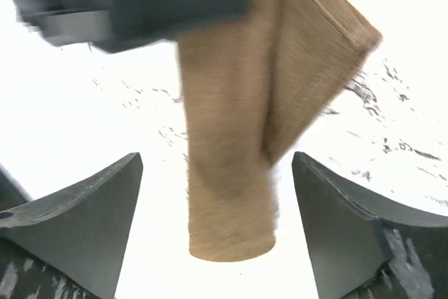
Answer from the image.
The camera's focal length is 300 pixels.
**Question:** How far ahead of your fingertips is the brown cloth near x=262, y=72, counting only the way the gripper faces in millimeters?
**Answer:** 54 mm

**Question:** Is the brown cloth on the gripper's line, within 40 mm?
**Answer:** Yes

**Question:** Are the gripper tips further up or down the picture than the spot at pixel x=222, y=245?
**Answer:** Up

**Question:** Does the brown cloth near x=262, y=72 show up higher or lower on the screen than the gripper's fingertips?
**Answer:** Higher

